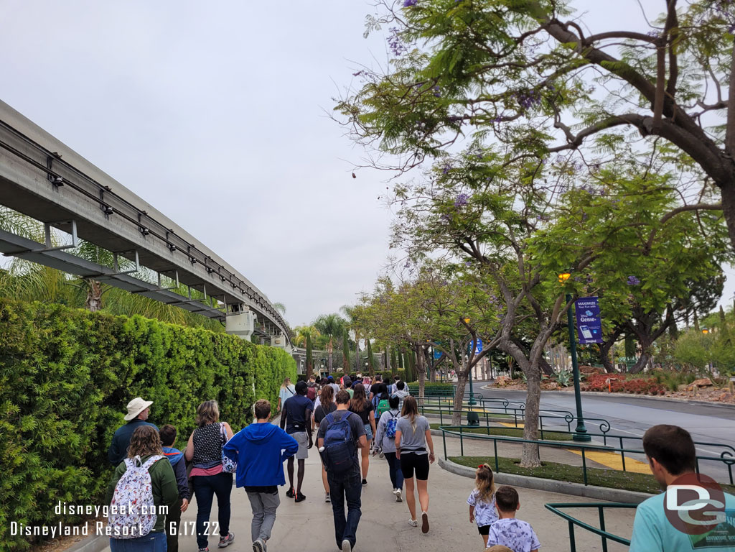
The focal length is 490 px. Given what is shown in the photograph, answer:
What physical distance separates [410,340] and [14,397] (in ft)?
72.7

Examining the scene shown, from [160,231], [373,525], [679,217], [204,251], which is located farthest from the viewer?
[204,251]

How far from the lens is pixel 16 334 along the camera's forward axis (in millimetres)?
4836

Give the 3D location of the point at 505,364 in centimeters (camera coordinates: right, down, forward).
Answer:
(1668, 1070, 5900)

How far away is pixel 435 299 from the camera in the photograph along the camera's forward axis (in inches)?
773

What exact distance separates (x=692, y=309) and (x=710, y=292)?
2.39 m

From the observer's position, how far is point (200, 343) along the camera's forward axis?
10.4m

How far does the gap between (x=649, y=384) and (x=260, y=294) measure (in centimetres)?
2593

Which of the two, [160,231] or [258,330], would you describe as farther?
[258,330]

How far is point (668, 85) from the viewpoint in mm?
5445

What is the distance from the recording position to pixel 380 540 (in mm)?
6000

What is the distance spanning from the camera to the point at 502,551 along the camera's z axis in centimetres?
306

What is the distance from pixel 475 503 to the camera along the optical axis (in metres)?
5.11

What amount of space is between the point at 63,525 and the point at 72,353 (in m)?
2.01

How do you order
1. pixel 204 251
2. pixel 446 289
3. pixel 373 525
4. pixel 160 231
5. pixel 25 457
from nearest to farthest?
1. pixel 25 457
2. pixel 373 525
3. pixel 160 231
4. pixel 204 251
5. pixel 446 289

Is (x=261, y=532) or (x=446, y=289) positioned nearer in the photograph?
(x=261, y=532)

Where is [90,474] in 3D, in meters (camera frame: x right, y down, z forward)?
(-3.48, 2.49, 6.15)

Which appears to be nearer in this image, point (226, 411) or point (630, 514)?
point (630, 514)

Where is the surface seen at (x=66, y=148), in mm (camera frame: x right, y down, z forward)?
(-5067, -2144, 8227)

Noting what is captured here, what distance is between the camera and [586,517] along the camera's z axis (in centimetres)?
710

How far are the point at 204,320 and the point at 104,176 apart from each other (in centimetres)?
1828

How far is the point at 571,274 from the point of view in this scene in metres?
9.70

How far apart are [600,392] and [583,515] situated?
1299 inches
